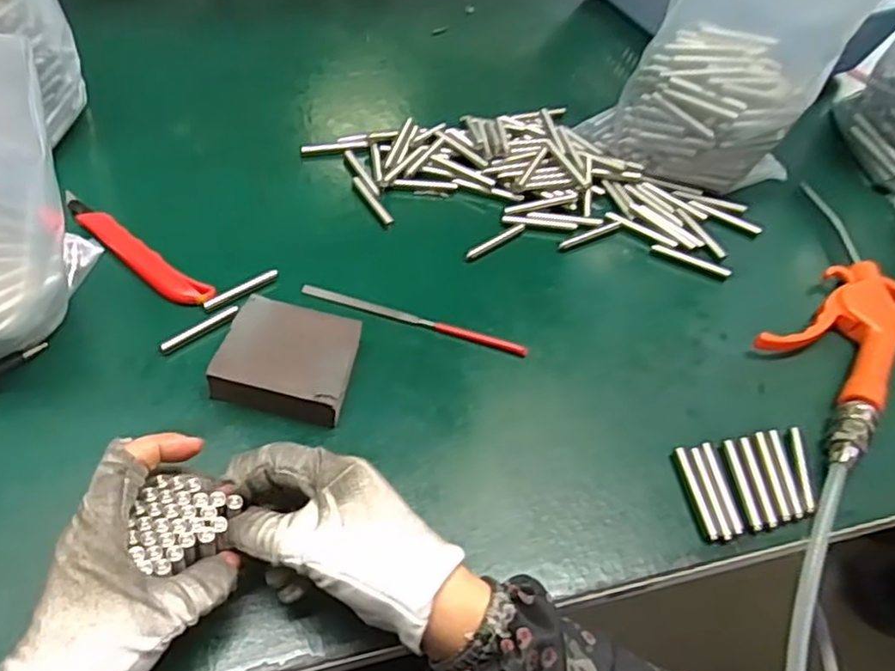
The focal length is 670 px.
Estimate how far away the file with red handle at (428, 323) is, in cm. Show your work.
Edges: (301, 288), (528, 353)
True span parallel to the image plane ≈ 16.3 cm
Span in the image = √((528 - 301)² + (353 - 288)²) = 236 px
Depth = focal length × true span / span in the image = 670 × 16.3 / 236 = 46.3 cm
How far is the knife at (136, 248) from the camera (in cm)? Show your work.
Edges: (66, 203), (208, 301)
True span parallel to the image plane ≈ 12.4 cm
Span in the image = √((208 - 66)² + (301 - 203)²) = 173 px
Depth = focal length × true span / span in the image = 670 × 12.4 / 173 = 48.0 cm
